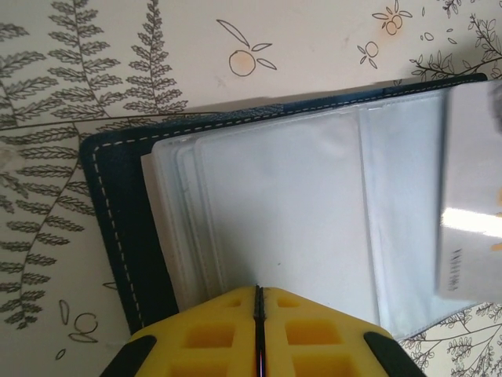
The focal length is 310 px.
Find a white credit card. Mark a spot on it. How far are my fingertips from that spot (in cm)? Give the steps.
Where the fingertips would meet: at (259, 301), depth ≈ 9.4 cm
White credit card: at (471, 211), depth ≈ 12.1 cm
Forward = object depth - fingertip depth = 12.1 - 9.4 = 2.7 cm
Right of the fingertips ≈ 8.5 cm
Down from the fingertips ≈ -2.5 cm
Straight-line distance = √(forward² + right² + down²) = √(2.7² + 8.5² + (-2.5)²) = 9.3 cm
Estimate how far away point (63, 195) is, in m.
0.08
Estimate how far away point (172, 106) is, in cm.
8.7
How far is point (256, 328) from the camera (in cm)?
6.7
